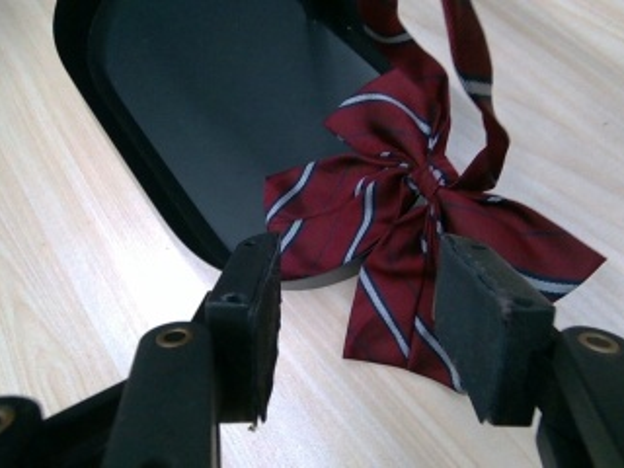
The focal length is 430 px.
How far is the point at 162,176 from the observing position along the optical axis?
0.863ft

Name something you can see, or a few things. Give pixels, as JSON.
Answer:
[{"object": "bow tie", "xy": [392, 209]}]

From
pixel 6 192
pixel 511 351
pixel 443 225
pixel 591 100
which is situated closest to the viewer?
pixel 511 351

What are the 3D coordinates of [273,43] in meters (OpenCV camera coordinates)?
(-0.024, -0.121, 0.268)

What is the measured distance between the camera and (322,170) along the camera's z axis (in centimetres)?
22.0

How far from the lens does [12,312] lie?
265mm

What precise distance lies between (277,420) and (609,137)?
21.6 cm

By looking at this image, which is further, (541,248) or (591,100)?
(591,100)

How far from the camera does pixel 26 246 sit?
27.6cm

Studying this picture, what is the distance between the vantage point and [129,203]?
265 mm

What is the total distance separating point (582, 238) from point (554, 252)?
0.213ft

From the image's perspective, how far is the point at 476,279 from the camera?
81mm

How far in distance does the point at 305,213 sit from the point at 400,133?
0.065 metres

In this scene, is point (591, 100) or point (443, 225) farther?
point (591, 100)

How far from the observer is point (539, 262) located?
150 mm

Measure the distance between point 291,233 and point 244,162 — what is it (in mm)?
59

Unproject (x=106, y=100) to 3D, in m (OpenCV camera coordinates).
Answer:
(-0.142, -0.092, 0.292)

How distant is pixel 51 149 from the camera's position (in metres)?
0.294
